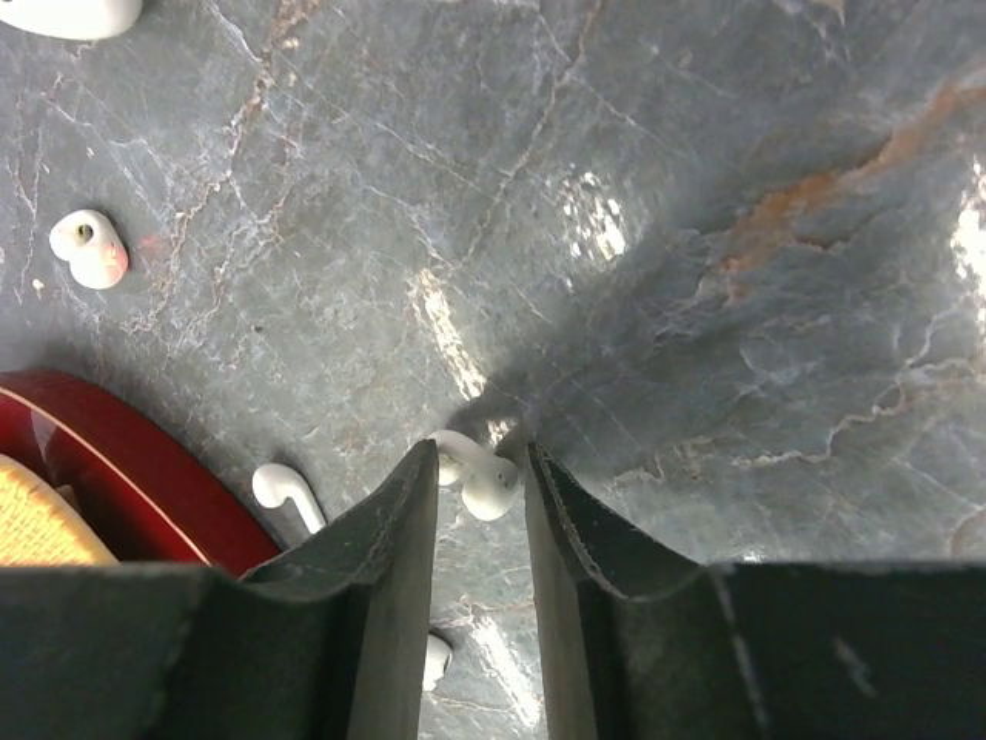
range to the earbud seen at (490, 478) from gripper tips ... 1 cm
